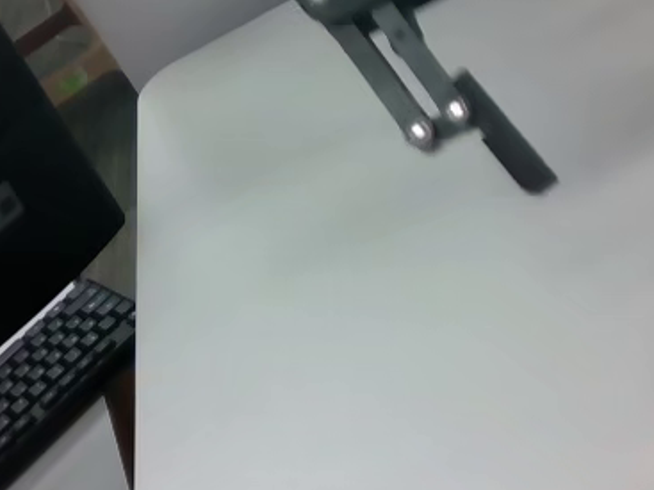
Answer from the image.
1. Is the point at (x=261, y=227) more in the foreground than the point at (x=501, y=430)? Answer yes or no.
No
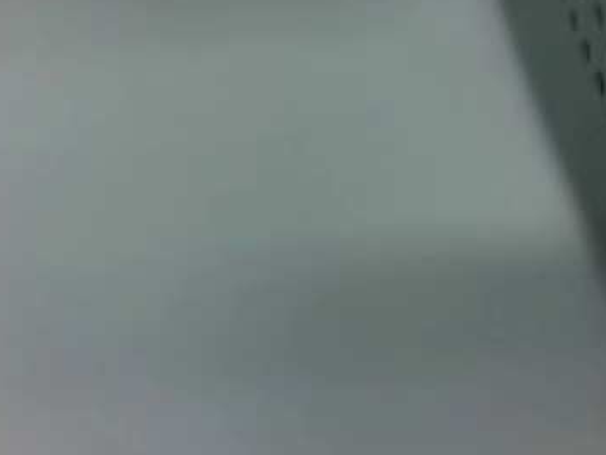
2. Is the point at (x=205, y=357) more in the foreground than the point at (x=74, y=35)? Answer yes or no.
Yes
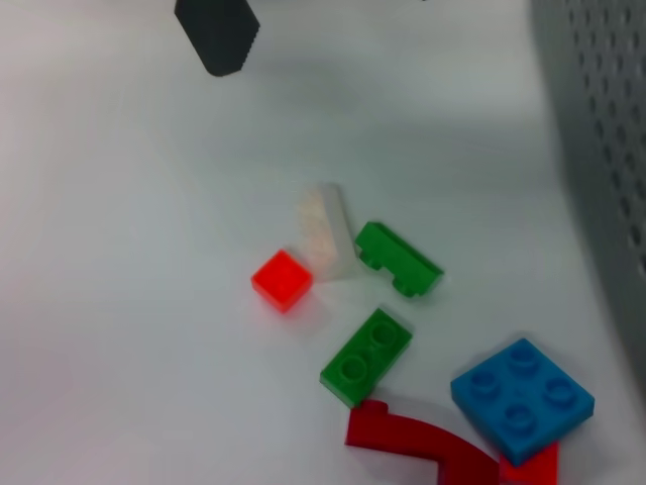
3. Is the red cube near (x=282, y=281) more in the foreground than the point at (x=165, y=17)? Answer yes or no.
Yes
